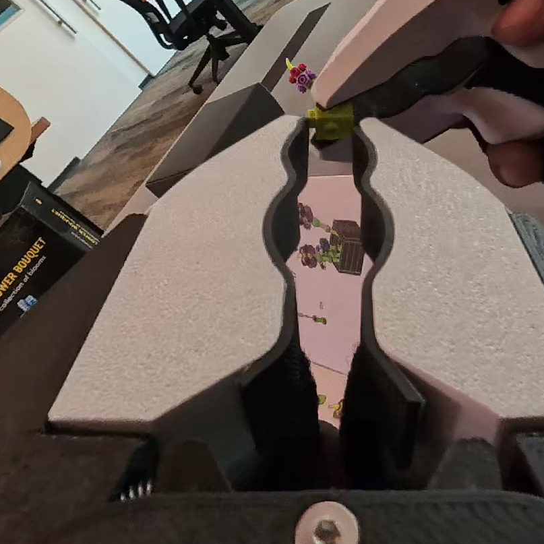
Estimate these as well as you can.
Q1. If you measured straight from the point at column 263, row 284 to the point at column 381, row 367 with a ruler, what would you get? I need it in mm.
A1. 21 mm

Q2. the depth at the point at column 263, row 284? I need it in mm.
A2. 83 mm

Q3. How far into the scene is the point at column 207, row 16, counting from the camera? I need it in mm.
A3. 3256 mm

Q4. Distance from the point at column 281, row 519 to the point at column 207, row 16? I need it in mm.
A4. 3620 mm

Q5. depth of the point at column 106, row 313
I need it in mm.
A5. 82 mm

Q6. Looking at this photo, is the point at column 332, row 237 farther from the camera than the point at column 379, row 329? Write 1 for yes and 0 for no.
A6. 1

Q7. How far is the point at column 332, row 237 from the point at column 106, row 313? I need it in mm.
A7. 186 mm

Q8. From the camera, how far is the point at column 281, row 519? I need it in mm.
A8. 56 mm

